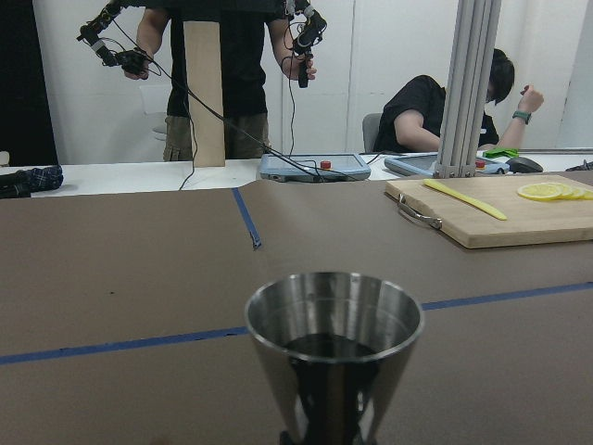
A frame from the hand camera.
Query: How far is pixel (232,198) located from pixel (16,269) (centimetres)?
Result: 30.4
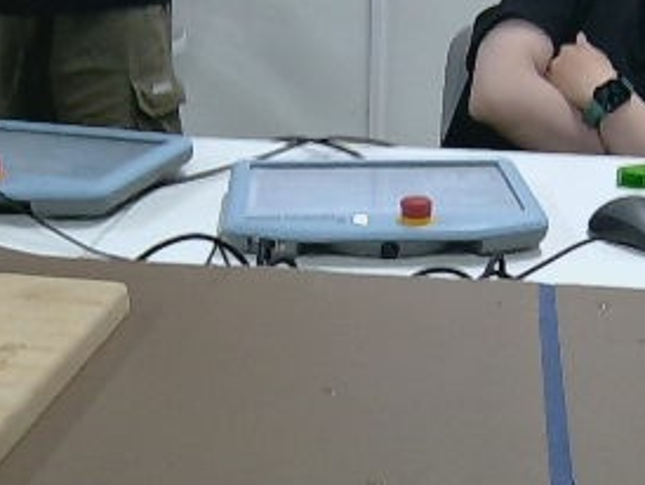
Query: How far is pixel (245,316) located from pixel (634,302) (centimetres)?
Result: 22.6
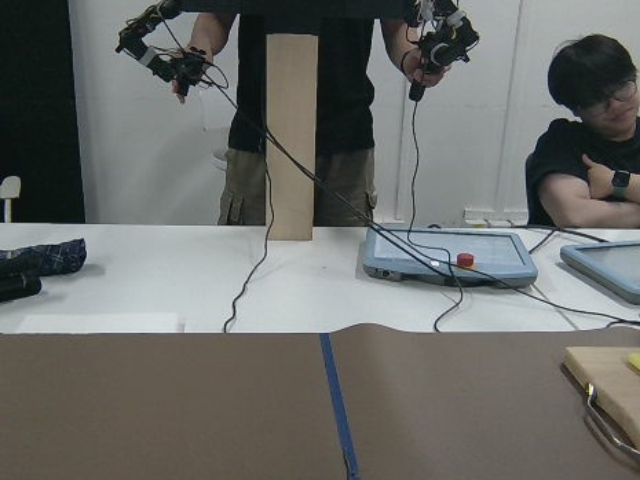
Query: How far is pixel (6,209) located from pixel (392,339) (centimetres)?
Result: 178.9
